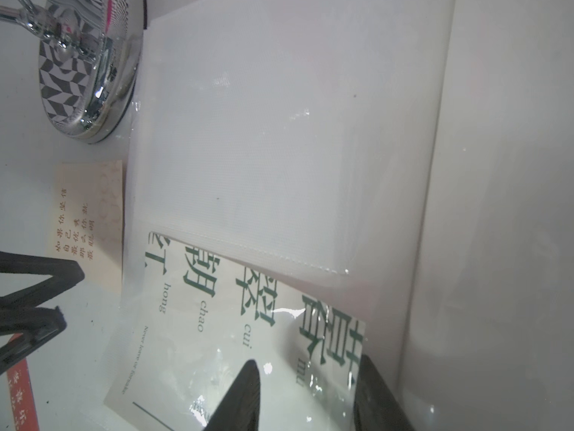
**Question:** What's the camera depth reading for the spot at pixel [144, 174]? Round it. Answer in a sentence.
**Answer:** In this image, the depth of the spot at pixel [144, 174] is roughly 7 in.

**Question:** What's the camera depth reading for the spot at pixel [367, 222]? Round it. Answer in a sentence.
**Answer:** In this image, the depth of the spot at pixel [367, 222] is roughly 4 in.

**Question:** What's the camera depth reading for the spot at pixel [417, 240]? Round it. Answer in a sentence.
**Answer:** In this image, the depth of the spot at pixel [417, 240] is roughly 4 in.

